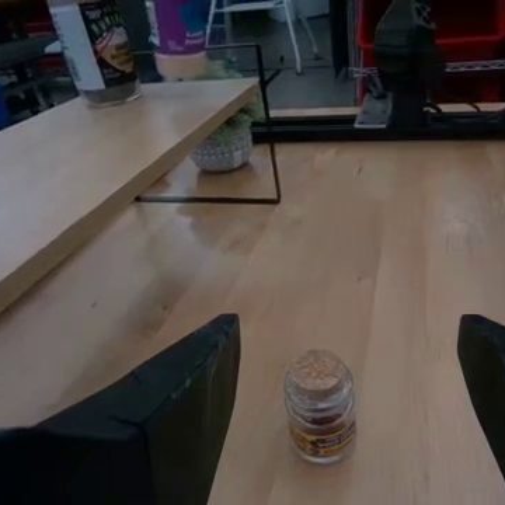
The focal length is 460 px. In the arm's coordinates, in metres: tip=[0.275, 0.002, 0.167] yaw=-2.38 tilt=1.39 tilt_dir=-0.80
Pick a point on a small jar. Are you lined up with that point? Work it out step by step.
Small jar: pixel (319, 407)
Spot straight below the gripper: below the image
Offset right in the image ~ -0.012 m
Offset up in the image ~ 0.083 m
Image right, in the arm's axes = (cos(yaw), sin(yaw)) = (cos(-2.38), sin(-2.38)) = (-0.724, -0.690)
Image up, in the arm's axes = (-sin(yaw), cos(yaw)) = (0.690, -0.724)
Move = offset right * image right + offset up * image up = -0.012 * (-0.724, -0.690) + 0.083 * (0.690, -0.724) = (0.066, -0.052) m
New position = tip + move = (0.275, 0.002) + (0.066, -0.052) = (0.341, -0.050) m
Distance to move = sqrt(0.066**2 + (-0.052)**2) = 0.084 m
Lined up (within 0.02 m)? 0.084 >= 0.02, so no
